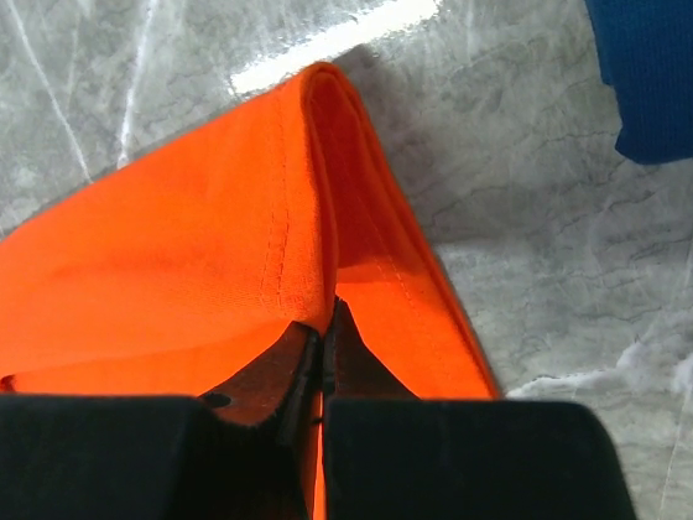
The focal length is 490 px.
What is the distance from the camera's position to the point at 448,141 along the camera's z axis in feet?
0.46

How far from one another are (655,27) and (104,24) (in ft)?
0.56

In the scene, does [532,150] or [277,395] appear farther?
[532,150]

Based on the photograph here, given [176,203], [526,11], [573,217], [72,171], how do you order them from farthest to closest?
[72,171]
[176,203]
[573,217]
[526,11]

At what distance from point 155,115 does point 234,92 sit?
4.0cm

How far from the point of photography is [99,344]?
0.24 m

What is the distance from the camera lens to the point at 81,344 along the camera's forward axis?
0.25 m

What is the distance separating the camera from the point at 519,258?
14.8cm

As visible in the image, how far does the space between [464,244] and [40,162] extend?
0.20 m

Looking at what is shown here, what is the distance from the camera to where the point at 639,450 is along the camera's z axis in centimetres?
16.5

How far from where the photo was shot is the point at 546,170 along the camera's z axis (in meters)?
0.13

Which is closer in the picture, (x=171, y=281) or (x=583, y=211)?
(x=583, y=211)

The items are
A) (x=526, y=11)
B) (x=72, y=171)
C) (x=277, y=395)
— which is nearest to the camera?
(x=277, y=395)

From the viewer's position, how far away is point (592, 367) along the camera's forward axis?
15.6 cm

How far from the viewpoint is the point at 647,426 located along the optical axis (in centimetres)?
15.9

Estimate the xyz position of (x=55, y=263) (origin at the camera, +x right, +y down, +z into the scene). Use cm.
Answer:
(-14.0, 0.1, 23.1)

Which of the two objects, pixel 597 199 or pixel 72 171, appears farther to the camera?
pixel 72 171

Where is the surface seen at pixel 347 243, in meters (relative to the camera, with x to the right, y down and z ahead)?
(0.000, -0.005, 0.158)

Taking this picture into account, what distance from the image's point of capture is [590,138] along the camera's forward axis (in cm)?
12.2

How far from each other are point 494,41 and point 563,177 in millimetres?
40

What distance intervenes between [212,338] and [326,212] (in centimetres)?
9.3

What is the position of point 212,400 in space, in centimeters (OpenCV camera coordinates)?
(-2.1, 2.2, 7.5)

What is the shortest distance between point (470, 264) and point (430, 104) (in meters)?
0.05
